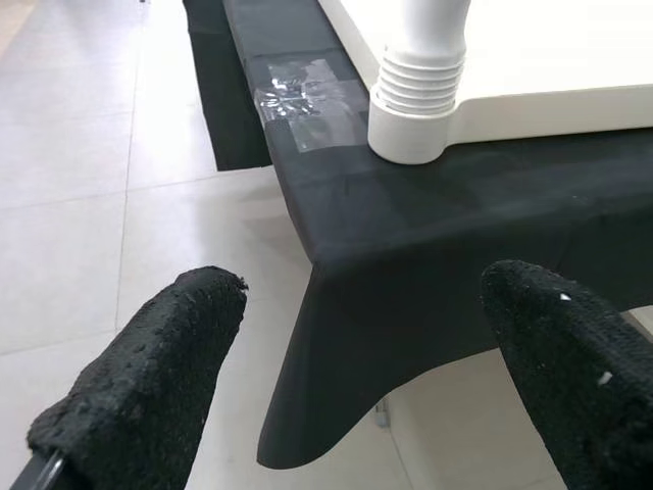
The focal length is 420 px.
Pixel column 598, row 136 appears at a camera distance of 30.1 centimeters.
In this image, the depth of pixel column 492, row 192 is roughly 25.6 centimeters.
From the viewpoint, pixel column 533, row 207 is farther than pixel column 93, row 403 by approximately 19.3 centimeters.
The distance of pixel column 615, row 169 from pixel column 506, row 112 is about 8.3 centimeters.
